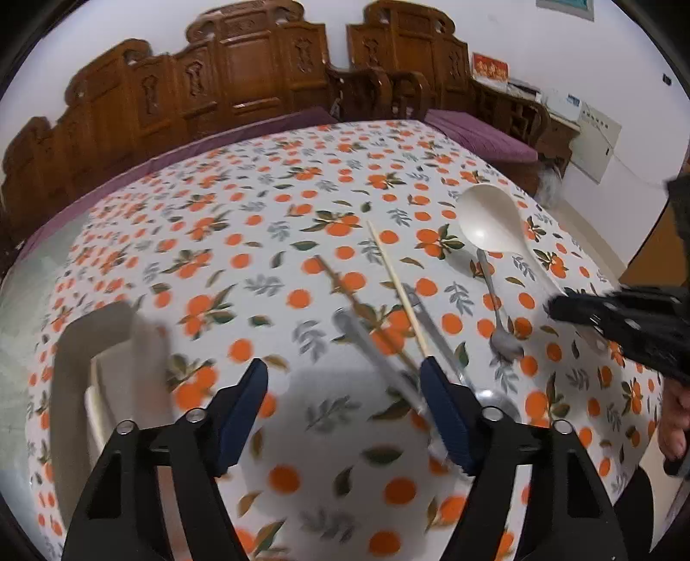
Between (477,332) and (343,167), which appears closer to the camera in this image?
(477,332)

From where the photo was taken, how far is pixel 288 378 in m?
0.186

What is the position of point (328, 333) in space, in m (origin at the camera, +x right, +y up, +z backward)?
(-0.012, -0.031, -0.209)

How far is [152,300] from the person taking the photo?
229 millimetres

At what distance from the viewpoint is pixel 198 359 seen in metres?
0.193

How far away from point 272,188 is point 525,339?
36.1 centimetres

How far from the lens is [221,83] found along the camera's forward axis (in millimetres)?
769

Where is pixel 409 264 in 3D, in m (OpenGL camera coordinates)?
(0.064, 0.028, -0.254)

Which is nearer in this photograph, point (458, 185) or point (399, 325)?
point (399, 325)

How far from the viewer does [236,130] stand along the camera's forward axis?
2.826 ft

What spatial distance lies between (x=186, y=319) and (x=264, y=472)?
152 mm

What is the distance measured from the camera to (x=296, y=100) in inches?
36.37

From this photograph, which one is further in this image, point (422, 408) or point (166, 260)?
point (166, 260)

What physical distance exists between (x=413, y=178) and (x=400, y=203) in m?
0.078

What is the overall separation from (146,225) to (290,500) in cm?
40.1

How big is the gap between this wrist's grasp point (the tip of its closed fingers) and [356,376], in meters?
0.063

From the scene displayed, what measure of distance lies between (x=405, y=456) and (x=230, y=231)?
0.289m

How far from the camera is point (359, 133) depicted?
0.485 meters

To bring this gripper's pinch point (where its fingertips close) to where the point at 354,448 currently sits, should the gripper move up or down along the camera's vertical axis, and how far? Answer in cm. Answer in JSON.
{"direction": "down", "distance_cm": 6.8}

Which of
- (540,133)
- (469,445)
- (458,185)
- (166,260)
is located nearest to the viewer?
(469,445)

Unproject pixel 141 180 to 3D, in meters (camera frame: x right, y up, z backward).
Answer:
(-0.465, 0.260, -0.432)

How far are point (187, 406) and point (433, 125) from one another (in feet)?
3.393

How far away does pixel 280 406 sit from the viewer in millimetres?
173

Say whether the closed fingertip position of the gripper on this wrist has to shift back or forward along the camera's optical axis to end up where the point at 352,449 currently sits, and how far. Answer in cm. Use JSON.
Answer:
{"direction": "forward", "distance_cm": 2.4}

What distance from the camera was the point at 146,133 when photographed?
76.3 centimetres

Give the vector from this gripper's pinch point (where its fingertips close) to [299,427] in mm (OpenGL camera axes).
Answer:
(-31, -57, -33)

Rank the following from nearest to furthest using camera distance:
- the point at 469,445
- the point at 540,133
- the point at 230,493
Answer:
the point at 469,445, the point at 230,493, the point at 540,133
